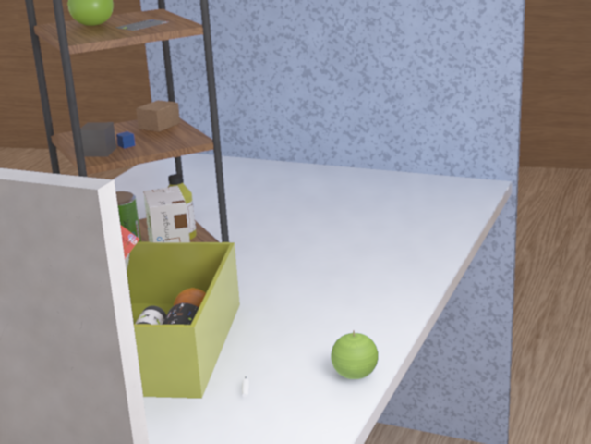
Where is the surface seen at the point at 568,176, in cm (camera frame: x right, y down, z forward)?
(121.7, -20.4, 425.7)

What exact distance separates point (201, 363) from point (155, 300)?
317 mm

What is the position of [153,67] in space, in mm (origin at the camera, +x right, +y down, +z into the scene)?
(-364, -397, 2450)

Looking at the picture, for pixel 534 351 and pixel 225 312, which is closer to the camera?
pixel 225 312

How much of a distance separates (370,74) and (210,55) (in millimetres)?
588

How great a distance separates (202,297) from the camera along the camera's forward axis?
1590 millimetres

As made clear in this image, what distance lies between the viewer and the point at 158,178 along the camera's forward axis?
2.329 meters

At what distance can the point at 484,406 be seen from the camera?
2.435 metres

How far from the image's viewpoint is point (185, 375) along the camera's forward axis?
140.1 centimetres

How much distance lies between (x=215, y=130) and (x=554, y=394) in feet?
4.587

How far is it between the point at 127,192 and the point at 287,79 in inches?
23.58

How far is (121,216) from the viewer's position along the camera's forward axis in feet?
6.065

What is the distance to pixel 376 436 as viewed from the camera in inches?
99.62

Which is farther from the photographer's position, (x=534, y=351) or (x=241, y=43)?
(x=534, y=351)

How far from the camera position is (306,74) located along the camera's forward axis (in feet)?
7.503

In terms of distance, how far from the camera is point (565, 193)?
4063mm

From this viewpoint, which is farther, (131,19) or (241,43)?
(241,43)
